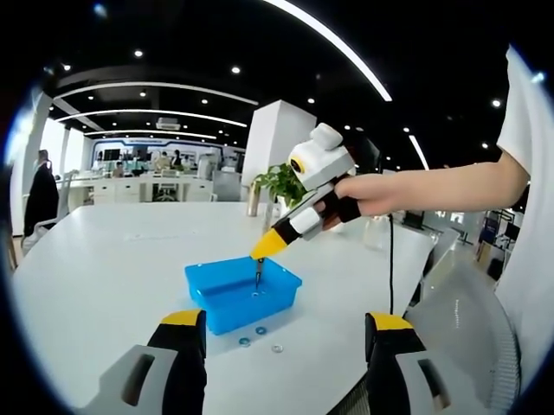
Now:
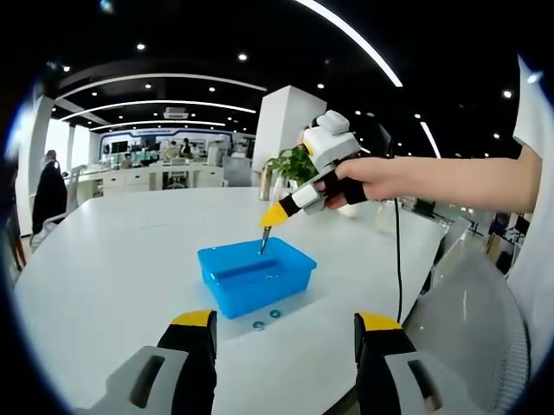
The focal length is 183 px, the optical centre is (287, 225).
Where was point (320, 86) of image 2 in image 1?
[311, 100]
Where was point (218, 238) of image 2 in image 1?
[206, 253]
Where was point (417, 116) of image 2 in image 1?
[406, 129]
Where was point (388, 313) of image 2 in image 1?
hidden
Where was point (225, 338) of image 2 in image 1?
[212, 353]
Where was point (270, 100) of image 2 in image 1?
[261, 114]
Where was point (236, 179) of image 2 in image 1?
[225, 193]
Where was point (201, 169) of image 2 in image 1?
[191, 182]
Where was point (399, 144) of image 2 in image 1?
[388, 158]
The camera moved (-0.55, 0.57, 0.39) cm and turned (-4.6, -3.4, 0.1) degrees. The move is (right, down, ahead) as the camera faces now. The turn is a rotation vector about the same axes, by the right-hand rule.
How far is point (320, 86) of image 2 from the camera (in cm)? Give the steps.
Match in image 1: (311, 100)
Lens distortion: too large to triangulate
Depth by eye ≈ 252.2 cm
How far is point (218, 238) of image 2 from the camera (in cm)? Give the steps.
Match in image 1: (206, 253)
Lens distortion: too large to triangulate
Depth by eye ≈ 45.5 cm
